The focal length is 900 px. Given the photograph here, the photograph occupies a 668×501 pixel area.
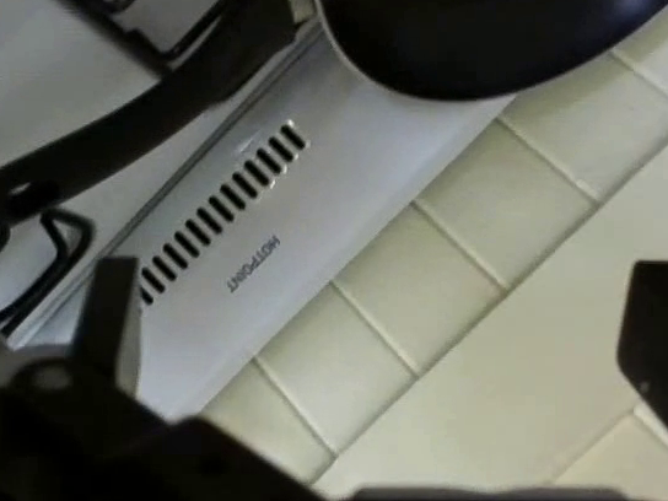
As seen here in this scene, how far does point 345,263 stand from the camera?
0.641 metres

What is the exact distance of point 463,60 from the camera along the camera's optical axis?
54.2cm

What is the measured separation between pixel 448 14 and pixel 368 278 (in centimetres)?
21.2

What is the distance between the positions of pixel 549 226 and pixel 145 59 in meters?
0.311

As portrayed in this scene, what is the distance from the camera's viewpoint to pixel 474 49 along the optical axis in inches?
21.45

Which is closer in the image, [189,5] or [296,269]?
[189,5]

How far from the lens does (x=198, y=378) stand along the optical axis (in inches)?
24.94

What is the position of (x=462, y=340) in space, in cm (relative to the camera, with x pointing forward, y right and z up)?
(64.4, 8.6, -6.1)

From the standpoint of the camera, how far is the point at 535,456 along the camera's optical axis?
619 mm

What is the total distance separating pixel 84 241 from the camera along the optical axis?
56.1cm

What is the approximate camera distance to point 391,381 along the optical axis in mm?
655

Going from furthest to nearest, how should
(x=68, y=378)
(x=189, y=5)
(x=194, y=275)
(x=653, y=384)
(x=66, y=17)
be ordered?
1. (x=194, y=275)
2. (x=189, y=5)
3. (x=66, y=17)
4. (x=653, y=384)
5. (x=68, y=378)

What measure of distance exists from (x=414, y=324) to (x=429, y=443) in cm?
8.1

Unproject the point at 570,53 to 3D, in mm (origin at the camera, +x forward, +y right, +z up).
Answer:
(560, 140, 119)

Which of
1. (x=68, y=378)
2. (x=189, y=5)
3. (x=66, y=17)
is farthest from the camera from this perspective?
(x=189, y=5)

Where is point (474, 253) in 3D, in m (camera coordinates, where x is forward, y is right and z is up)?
(0.653, 0.096, -0.001)

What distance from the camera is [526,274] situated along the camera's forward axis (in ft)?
2.095

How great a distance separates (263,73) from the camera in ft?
1.860

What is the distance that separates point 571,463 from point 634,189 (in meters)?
0.183

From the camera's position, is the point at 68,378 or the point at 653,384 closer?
the point at 68,378

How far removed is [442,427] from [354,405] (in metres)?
0.063

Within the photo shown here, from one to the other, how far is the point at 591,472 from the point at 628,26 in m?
0.276
